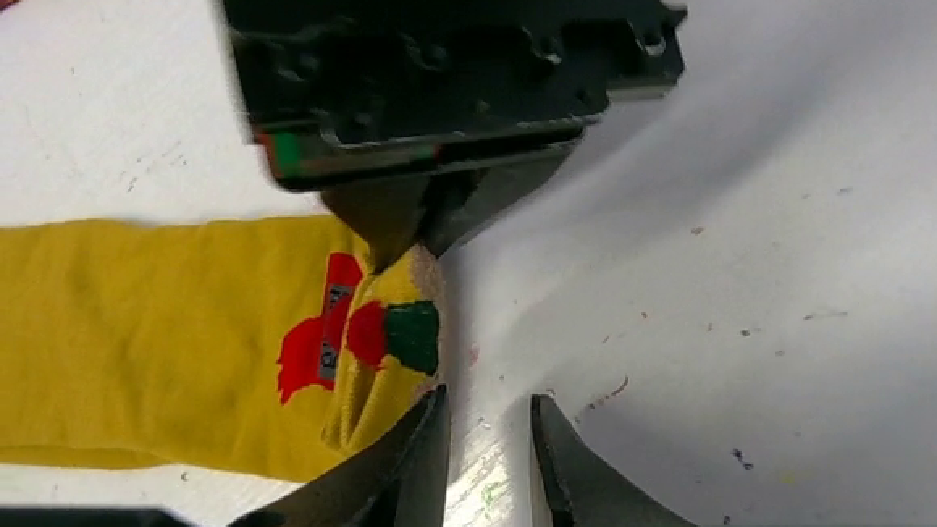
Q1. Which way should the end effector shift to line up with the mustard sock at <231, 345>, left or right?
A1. left

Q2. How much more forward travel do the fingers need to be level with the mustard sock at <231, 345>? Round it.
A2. approx. 0.04 m

